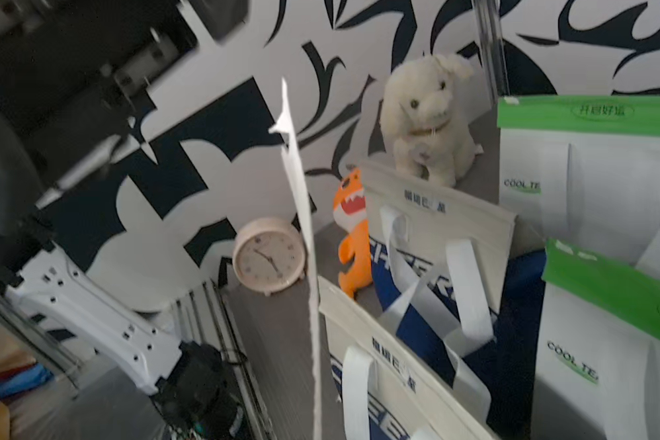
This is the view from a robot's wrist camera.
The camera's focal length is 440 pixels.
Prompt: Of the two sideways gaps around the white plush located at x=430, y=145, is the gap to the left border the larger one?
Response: yes

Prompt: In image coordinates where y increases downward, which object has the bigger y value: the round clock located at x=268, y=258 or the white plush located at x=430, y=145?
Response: the round clock

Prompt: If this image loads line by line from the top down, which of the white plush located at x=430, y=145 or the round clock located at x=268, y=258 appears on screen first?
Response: the white plush

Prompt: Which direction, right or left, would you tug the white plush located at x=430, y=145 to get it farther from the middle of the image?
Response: right

